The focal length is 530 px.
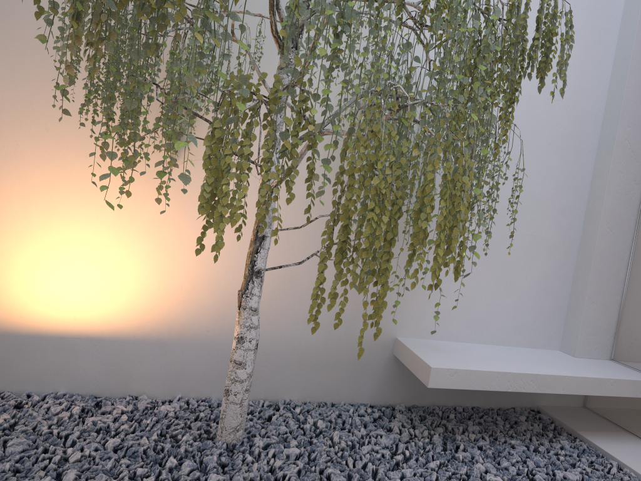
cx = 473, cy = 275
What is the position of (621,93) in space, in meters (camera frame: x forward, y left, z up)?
(3.39, -0.96, 1.18)

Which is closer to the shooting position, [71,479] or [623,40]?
[71,479]

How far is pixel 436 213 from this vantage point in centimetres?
317

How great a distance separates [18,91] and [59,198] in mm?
490

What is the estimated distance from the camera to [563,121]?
343cm

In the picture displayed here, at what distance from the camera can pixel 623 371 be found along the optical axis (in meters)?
3.21

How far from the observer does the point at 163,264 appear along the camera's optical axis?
2655 mm

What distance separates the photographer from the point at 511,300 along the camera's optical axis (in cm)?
343

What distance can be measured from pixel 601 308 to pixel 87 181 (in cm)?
295

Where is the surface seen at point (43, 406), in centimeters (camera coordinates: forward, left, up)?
(236, 190, -58)

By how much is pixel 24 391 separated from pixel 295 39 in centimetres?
207

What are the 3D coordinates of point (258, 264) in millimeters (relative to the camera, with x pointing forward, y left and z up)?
(2310, 922, 50)

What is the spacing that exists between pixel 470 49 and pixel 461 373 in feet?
4.84

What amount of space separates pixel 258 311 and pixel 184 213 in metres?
0.77

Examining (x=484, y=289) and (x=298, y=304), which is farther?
(x=484, y=289)

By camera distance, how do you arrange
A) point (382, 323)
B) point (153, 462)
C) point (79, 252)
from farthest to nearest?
1. point (382, 323)
2. point (79, 252)
3. point (153, 462)

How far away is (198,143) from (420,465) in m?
1.95

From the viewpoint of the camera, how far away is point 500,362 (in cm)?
290

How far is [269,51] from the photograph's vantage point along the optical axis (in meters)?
2.73

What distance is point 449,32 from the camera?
5.51 ft

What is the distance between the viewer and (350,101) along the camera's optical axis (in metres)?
2.35

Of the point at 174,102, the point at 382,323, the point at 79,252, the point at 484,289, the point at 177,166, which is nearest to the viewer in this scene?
the point at 174,102

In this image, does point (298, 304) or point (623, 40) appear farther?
point (623, 40)
